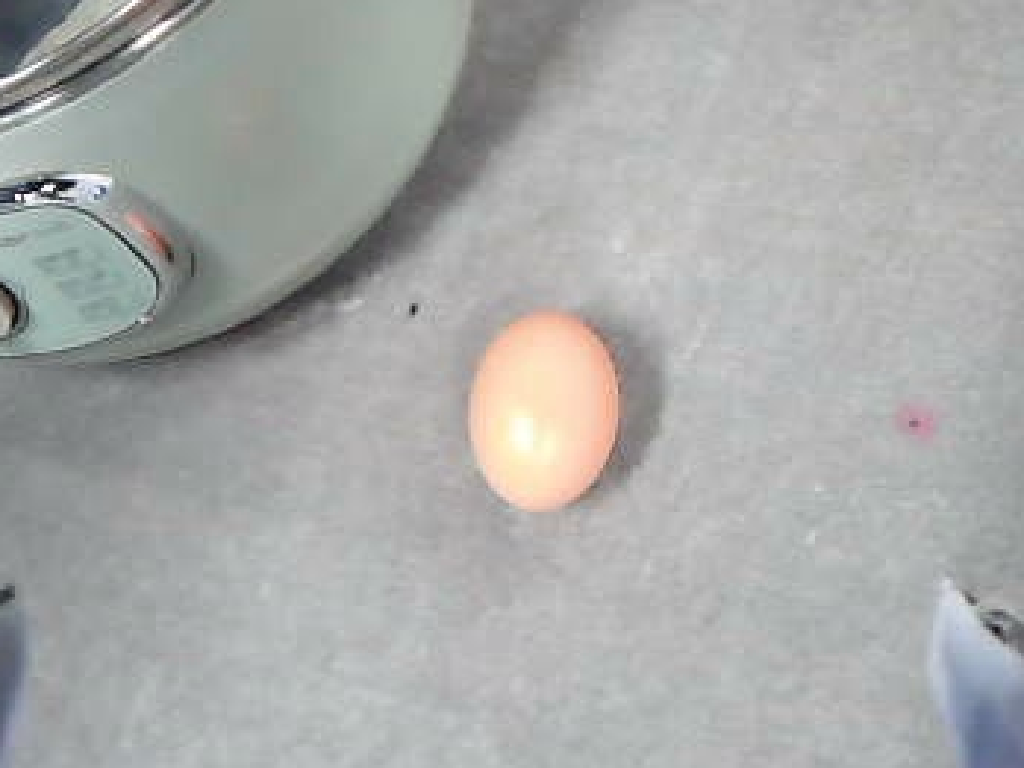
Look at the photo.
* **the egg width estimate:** 4 centimetres
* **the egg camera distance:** 36 centimetres
